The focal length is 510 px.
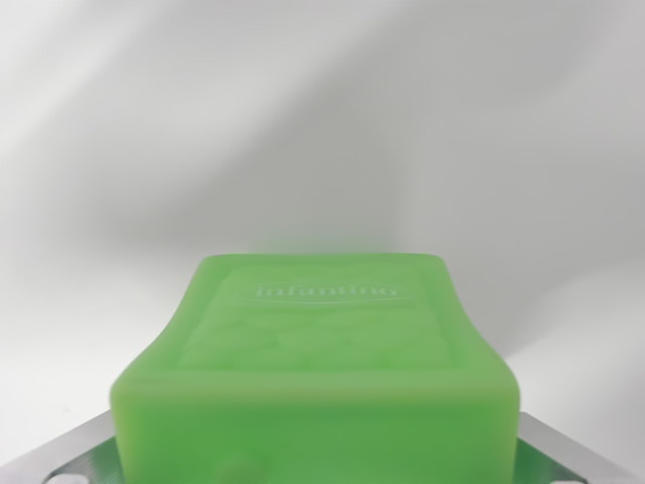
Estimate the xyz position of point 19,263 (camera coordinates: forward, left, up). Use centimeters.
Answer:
(13.1, 7.9, -0.5)

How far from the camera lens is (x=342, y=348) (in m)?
0.084

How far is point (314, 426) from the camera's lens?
0.249 feet

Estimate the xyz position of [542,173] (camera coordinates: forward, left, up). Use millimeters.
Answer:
(122, -51, 17)

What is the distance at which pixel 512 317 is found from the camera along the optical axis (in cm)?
13.4

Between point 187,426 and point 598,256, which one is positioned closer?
point 187,426

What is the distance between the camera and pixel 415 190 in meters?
0.124

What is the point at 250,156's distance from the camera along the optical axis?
0.122 metres

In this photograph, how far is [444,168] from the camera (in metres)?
0.122

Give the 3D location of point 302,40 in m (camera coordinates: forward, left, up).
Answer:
(0.114, 0.006, 0.045)

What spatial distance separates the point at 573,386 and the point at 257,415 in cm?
10.2

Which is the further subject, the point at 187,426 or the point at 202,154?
the point at 202,154

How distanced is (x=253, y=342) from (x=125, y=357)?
2.76 inches

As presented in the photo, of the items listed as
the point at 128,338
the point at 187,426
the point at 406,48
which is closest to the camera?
the point at 187,426

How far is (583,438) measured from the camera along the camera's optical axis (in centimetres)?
14.5

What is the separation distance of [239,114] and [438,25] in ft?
0.160

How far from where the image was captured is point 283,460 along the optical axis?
7.8 centimetres

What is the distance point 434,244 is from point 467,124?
0.098 feet

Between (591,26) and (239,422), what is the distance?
10.8 centimetres

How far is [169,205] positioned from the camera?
12.6 cm

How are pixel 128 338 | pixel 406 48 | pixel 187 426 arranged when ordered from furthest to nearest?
pixel 128 338
pixel 406 48
pixel 187 426

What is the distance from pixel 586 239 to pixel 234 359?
0.093 meters

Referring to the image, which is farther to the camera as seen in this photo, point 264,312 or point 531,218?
point 531,218
